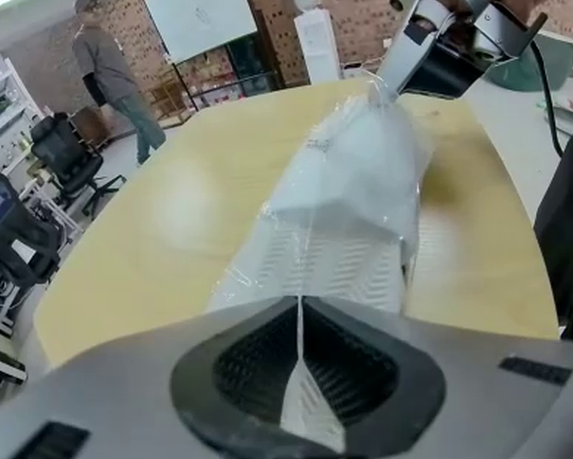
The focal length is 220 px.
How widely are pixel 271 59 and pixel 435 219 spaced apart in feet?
8.156

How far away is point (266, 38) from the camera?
1775 mm

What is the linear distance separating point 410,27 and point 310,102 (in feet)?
0.838

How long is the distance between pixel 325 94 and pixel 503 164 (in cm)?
31.1

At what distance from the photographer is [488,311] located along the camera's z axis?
108 mm

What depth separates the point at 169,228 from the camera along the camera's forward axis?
261 millimetres

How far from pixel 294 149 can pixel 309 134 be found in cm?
3.2

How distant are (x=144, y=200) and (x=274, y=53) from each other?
2516 mm

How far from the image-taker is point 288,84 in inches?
92.17

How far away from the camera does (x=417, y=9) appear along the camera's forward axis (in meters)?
0.104

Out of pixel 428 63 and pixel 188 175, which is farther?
pixel 188 175

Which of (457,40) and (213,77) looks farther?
(213,77)

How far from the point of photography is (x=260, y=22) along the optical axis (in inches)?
67.05

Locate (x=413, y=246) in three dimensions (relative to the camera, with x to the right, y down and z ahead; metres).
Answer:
(0.093, 0.015, 0.150)

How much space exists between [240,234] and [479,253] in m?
0.204

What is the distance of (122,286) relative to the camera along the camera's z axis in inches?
8.98

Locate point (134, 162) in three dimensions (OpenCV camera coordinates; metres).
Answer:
(-2.078, -0.836, 2.603)

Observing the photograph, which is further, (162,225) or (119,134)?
(119,134)

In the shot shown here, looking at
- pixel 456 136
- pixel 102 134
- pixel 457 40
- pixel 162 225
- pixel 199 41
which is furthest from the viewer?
pixel 102 134

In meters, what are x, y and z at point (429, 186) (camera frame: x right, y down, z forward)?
(0.130, -0.036, 0.176)

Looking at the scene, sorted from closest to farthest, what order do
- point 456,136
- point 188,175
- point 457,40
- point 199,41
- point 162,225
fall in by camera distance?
1. point 457,40
2. point 456,136
3. point 162,225
4. point 188,175
5. point 199,41

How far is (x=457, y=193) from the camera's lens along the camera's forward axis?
0.160m

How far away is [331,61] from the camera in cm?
174.9
